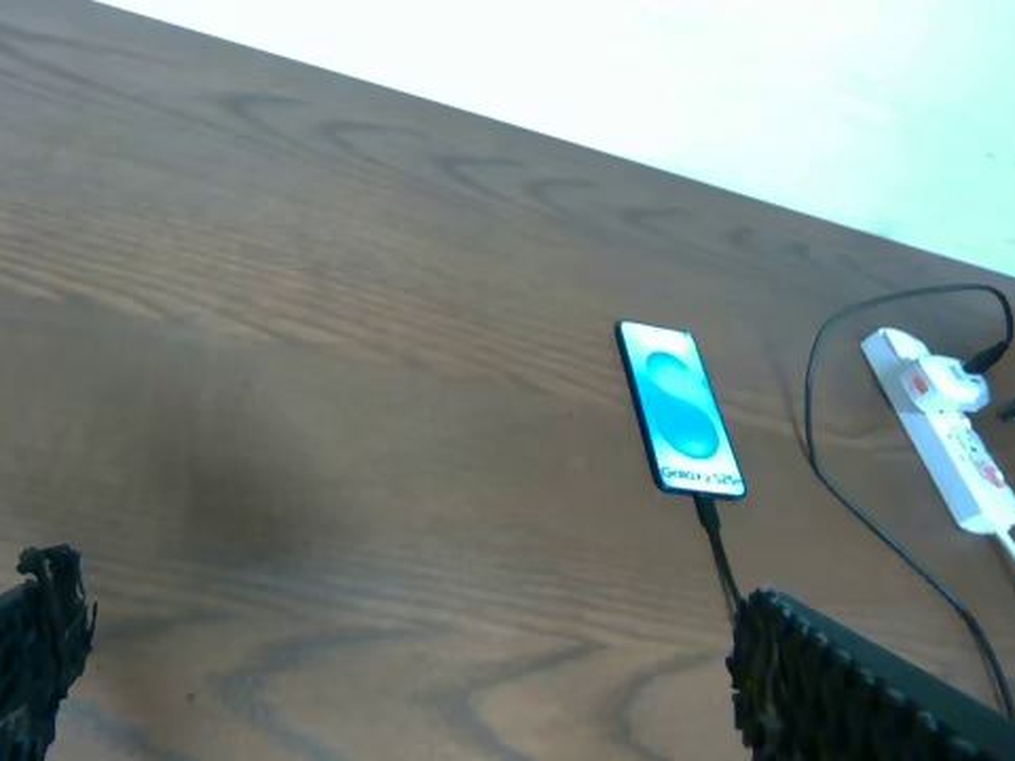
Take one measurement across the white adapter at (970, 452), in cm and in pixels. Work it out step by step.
Actual span ≈ 19.1 cm
Endpoints: (904, 332), (1010, 524)
Apparent span = sqrt((1010 - 904)^2 + (524 - 332)^2) = 219 px
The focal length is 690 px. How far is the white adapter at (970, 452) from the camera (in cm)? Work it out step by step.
Depth = focal length * actual span / apparent span = 690 * 19.1 / 219 = 60.2 cm
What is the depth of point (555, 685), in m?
0.380
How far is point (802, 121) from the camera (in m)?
0.723
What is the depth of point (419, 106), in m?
0.679
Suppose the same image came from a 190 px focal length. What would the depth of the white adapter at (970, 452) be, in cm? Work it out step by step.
Depth = focal length * actual span / apparent span = 190 * 19.1 / 219 = 16.6 cm
